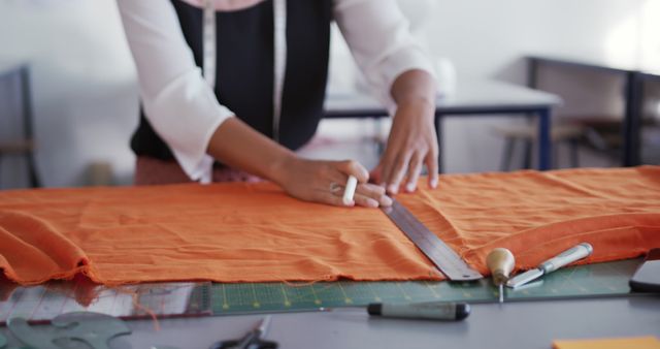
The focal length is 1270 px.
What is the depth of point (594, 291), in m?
1.553
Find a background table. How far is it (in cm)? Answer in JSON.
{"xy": [465, 105], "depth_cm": 364.5}
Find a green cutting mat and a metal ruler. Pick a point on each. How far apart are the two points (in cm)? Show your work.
Green cutting mat: pixel (419, 290), depth: about 155.6 cm
Metal ruler: pixel (431, 245), depth: about 170.9 cm
Gap across the image: about 5.5 cm
Depth gap = 170.9 - 155.6 = 15.3 cm
Total distance = sqrt(gap across the image^2 + depth gap^2) = sqrt(5.5^2 + 15.3^2) = 16.3 cm
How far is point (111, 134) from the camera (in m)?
4.871
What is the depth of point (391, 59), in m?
2.338
